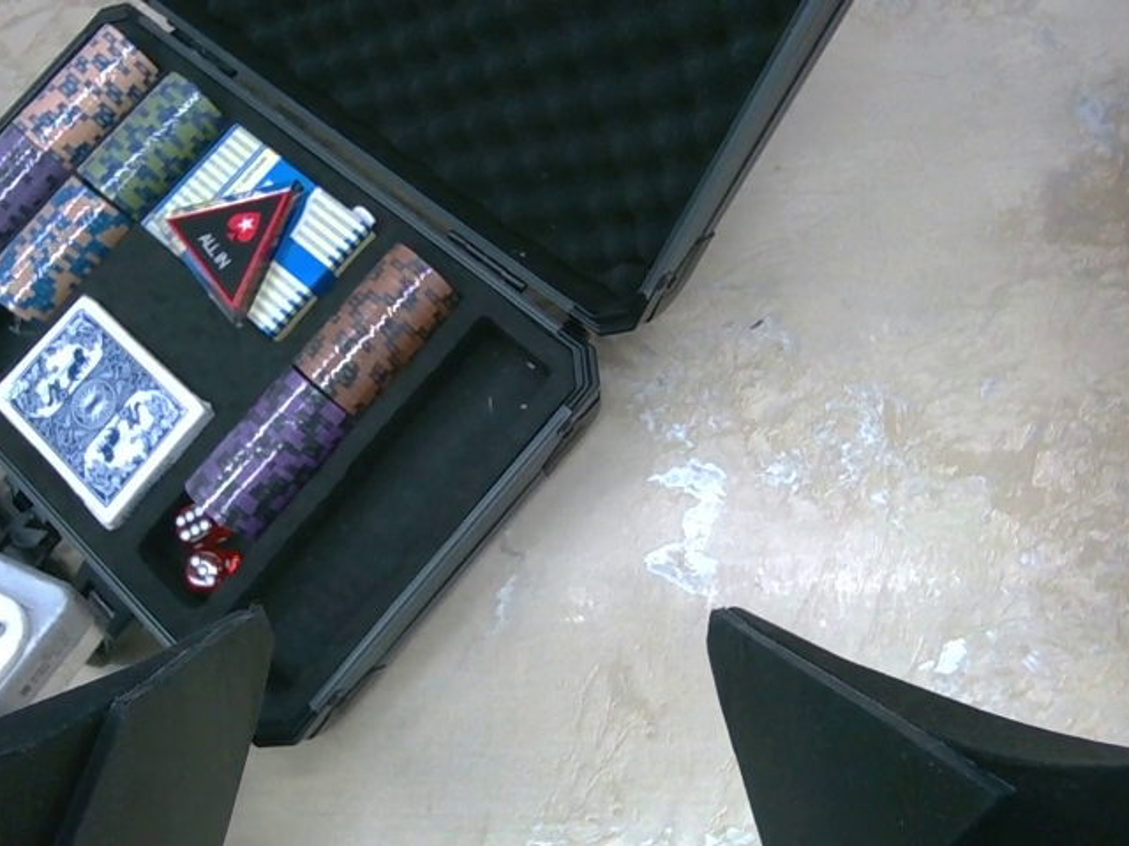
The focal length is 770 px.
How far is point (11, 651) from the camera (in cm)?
21.3
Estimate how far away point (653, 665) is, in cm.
33.2
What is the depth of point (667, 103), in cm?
27.9
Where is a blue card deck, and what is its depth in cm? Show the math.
Position in the image: (89, 397)
Endpoints: (50, 462), (150, 355)
Span in pixels = sqrt((150 - 50)^2 + (462 - 355)^2) = 146 px
Actual span ≈ 6.5 cm
Depth = focal length * actual span / span in pixels = 770 * 6.5 / 146 = 34.3 cm
